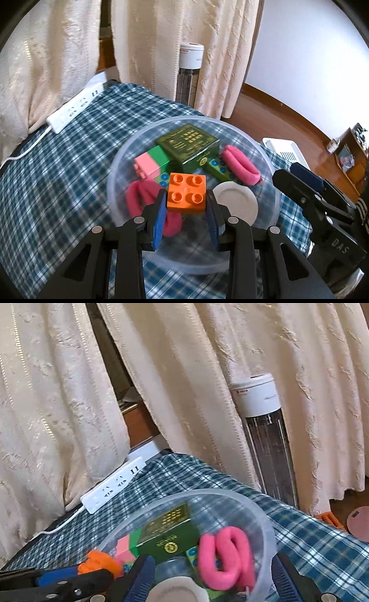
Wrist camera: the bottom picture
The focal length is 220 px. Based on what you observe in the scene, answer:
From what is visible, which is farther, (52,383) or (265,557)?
(52,383)

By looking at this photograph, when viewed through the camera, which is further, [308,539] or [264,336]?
[264,336]

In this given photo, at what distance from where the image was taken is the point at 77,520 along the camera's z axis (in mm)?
469

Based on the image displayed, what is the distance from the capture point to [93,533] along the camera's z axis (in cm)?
36.8

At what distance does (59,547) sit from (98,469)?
7.72 inches

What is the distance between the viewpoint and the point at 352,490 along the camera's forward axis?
100.8 cm

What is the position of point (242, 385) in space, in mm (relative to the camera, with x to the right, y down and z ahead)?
(137, -171, 511)

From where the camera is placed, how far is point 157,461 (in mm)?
518

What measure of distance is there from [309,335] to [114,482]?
2.784 feet

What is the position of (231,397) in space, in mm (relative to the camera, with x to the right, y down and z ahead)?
(106, -133, 495)

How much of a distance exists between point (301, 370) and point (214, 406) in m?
0.364

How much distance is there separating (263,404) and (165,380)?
262mm

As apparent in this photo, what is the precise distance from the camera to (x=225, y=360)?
1.848 ft

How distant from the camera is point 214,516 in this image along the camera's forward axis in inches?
10.19

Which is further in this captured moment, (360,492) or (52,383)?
(360,492)

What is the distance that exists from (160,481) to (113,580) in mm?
288

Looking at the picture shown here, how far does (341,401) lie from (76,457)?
1.044 m

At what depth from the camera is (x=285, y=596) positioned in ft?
0.233

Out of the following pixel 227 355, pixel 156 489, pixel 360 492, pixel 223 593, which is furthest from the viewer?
pixel 360 492

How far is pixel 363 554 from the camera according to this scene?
116 mm

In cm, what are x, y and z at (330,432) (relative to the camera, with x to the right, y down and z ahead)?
(63.0, -12.1, 80.3)

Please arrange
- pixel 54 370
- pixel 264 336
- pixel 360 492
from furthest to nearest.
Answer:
pixel 360 492
pixel 264 336
pixel 54 370

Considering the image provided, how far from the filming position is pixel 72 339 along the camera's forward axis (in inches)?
15.34
